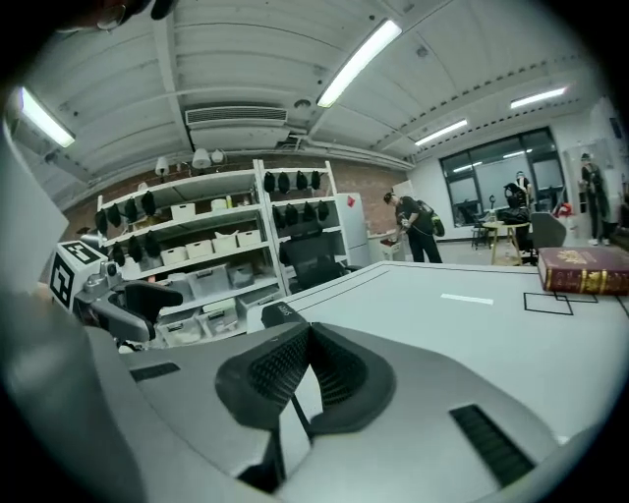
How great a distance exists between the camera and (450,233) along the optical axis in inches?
133.80

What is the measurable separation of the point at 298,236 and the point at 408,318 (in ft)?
4.444

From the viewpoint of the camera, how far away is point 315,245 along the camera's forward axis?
1.542 metres

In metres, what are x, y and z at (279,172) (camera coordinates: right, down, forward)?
(-0.409, -0.943, 1.672)

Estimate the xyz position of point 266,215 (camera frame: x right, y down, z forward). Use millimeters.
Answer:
(-512, -373, 1579)

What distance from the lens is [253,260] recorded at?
2099 mm

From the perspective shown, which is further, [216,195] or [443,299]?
[216,195]

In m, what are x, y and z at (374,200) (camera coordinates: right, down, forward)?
(1.540, -1.203, 3.426)

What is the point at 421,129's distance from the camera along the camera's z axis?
7.652 feet

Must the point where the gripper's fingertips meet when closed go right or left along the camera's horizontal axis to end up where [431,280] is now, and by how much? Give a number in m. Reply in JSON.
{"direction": "right", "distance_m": 0.321}

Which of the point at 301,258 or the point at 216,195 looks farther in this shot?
the point at 216,195

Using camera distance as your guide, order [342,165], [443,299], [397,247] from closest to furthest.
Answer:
1. [443,299]
2. [397,247]
3. [342,165]

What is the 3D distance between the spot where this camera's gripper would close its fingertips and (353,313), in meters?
0.227

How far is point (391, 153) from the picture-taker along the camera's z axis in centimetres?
351.4

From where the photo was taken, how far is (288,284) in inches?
65.92

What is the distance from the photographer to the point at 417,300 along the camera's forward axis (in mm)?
268

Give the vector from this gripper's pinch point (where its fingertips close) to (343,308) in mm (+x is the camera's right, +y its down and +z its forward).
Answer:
(78, 86, 219)

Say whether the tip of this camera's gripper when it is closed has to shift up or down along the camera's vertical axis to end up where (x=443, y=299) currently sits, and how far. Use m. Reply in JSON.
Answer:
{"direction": "down", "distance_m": 0.048}

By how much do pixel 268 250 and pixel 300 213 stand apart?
79.5 centimetres

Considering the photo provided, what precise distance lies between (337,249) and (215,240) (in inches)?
63.84

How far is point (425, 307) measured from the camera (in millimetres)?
234

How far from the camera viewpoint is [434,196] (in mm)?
3554

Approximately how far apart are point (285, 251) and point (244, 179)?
1.073m

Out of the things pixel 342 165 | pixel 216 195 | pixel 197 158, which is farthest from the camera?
pixel 342 165

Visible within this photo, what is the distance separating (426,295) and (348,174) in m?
3.385

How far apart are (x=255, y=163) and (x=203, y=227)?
1.087 m
